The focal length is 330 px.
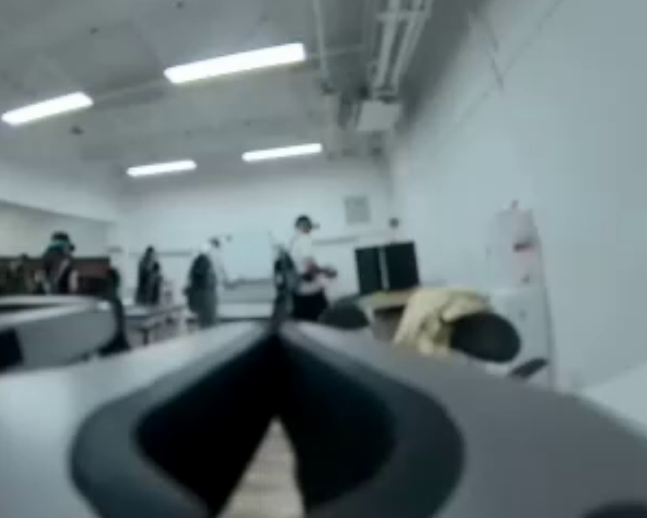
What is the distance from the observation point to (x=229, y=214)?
5934 millimetres

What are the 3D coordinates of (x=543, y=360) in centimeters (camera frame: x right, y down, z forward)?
(92.9, 46.7, 133.3)

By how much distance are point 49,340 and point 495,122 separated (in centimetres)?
252.0

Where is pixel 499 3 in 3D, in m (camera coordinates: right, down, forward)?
(1.158, -1.468, 1.517)

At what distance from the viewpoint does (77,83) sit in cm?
311.6

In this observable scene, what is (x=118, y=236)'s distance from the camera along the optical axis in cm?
583.5

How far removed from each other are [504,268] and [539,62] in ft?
3.93

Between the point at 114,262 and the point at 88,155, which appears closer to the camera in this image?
the point at 88,155

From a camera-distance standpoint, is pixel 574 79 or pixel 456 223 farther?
pixel 456 223

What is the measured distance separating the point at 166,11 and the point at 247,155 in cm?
283.1

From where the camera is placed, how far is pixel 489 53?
1.83 m

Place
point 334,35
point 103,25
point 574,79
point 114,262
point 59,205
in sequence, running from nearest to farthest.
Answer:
point 574,79
point 103,25
point 334,35
point 59,205
point 114,262

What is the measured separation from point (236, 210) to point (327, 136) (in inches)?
87.27

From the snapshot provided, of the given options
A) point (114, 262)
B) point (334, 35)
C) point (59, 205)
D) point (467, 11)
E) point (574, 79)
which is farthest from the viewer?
point (114, 262)

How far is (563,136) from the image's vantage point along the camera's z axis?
1.42 m

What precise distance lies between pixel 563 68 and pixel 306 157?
5057mm

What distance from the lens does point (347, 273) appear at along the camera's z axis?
6149 millimetres

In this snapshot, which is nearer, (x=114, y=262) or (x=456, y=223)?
(x=456, y=223)

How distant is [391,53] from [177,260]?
5220 millimetres

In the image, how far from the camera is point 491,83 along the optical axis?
1955 mm

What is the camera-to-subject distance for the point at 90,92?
334.8 centimetres

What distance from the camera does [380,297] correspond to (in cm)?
322.0

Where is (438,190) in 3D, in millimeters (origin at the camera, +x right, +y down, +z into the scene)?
(1293, -716, 3553)
